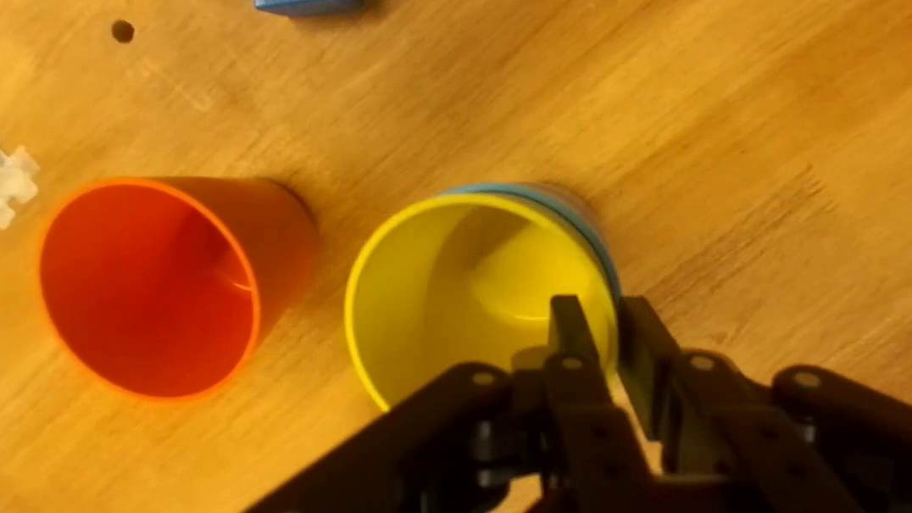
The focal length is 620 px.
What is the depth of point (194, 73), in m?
0.268
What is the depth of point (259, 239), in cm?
21.4
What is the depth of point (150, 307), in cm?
24.9
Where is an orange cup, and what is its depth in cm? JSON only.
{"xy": [178, 255], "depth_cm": 27.4}
